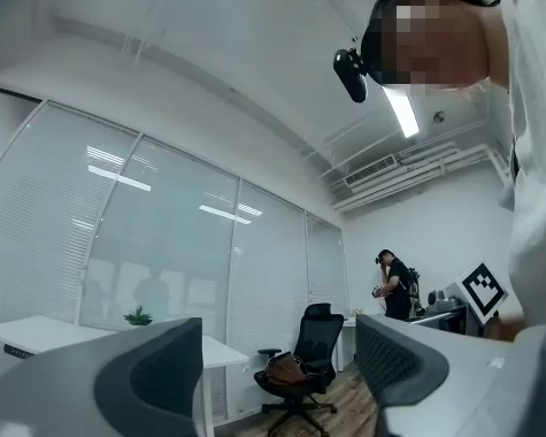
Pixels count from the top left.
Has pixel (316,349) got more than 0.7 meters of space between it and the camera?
yes
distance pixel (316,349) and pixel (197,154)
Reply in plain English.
Measured point to point, pixel (316,349) and pixel (197,154) are 2.16 meters apart.
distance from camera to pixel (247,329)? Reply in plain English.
In this image, the depth of pixel (247,329) is roughly 1.35 meters.
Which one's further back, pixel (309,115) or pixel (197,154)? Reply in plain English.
Looking at pixel (309,115) and pixel (197,154), the one further back is pixel (309,115).
